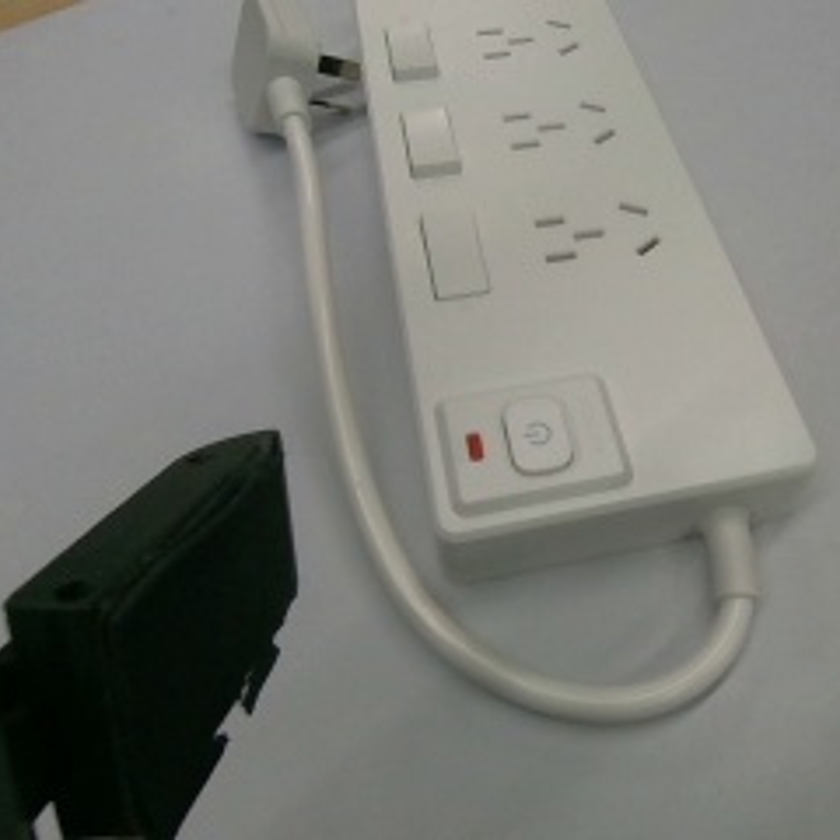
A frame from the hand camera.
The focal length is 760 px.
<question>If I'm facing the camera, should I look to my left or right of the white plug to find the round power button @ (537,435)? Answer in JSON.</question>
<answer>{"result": "left"}</answer>
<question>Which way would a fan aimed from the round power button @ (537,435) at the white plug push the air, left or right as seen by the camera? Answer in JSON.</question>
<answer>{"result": "left"}</answer>
